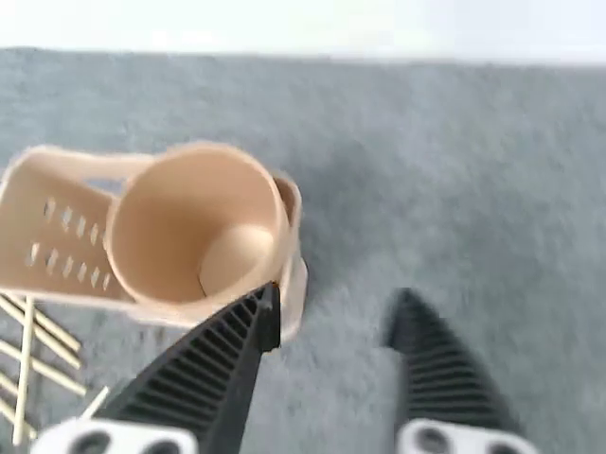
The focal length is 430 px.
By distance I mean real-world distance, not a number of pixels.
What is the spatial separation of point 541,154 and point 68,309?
411 millimetres

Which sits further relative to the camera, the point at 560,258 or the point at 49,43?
the point at 49,43

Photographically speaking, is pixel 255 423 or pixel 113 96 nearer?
pixel 255 423

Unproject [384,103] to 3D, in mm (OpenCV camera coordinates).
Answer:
(81, -108, 395)

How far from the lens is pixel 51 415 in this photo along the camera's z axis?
1.053ft

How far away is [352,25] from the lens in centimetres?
37.8

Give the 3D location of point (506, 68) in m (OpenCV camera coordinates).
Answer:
(0.192, -0.140, 0.395)

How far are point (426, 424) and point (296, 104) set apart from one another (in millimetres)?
358

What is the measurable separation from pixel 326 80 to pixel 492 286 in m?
0.23

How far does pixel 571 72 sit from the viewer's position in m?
0.39

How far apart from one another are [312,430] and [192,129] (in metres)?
0.28

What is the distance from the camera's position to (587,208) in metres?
0.35

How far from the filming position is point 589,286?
1.085 ft

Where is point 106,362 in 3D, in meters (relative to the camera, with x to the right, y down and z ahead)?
(-0.146, 0.108, 0.331)

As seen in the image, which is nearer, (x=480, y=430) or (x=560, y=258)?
(x=480, y=430)

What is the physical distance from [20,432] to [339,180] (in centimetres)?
31.5

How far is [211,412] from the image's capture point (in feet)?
0.27

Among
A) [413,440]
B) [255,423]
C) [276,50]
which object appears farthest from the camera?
[276,50]

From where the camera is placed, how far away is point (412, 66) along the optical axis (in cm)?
40.4

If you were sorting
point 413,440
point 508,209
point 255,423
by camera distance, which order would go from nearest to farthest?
point 413,440 → point 255,423 → point 508,209

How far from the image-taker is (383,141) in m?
0.38

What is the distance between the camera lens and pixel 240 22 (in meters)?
0.39

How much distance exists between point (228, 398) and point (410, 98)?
0.36 metres
